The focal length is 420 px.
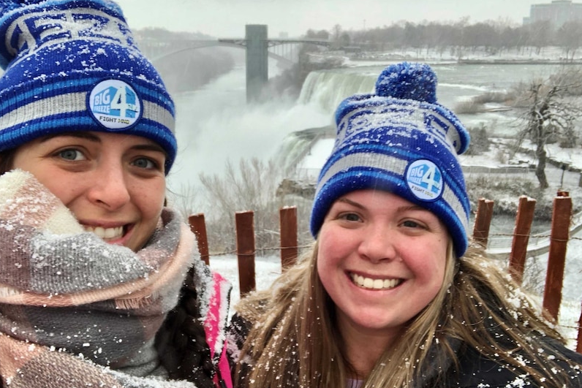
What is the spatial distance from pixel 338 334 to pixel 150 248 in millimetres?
724

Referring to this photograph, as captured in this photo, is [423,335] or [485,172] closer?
[423,335]

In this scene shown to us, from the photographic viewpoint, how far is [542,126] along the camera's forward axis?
17549 millimetres

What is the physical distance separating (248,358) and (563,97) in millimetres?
20247

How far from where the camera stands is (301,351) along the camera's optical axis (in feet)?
4.40

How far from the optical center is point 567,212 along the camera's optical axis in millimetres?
2917

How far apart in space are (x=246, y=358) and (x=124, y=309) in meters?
0.68

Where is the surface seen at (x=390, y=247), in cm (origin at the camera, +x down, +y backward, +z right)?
(14, -115, 27)

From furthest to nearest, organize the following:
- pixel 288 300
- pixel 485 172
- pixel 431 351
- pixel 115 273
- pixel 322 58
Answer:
pixel 322 58 → pixel 485 172 → pixel 288 300 → pixel 431 351 → pixel 115 273

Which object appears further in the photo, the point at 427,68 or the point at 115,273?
the point at 427,68

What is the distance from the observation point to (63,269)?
0.79 metres

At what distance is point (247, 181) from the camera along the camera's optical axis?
15563 mm

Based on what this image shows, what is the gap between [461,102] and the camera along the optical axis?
2256 centimetres

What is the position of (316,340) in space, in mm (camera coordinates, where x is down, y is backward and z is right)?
(465, -1347, 82)

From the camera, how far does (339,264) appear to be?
1.23m

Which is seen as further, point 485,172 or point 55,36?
point 485,172

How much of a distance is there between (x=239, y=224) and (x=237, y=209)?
38.7 ft

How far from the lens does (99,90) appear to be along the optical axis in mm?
936

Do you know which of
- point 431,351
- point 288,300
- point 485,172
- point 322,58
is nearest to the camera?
point 431,351

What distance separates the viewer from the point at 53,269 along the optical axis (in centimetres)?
79

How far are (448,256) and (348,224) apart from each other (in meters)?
0.31

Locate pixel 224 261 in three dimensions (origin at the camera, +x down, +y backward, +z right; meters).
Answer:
(1.01, -6.36, -1.01)

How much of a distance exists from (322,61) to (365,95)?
93.2ft
